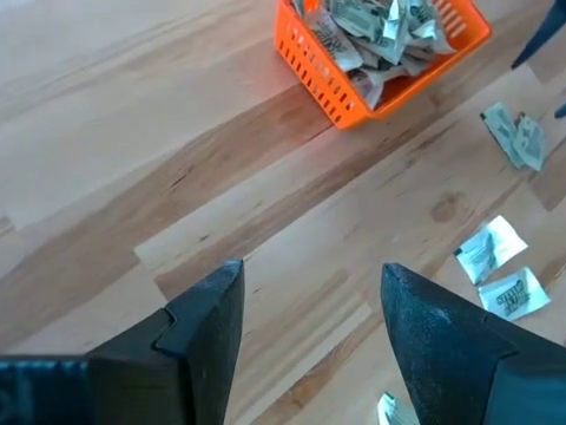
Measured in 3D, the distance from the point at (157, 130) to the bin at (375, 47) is 0.17 metres.
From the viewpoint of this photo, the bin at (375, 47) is 0.28 metres away.
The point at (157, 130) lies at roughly 0.26 metres from the camera.
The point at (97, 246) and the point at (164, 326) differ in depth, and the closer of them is the point at (164, 326).
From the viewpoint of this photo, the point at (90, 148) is 0.25 metres away.
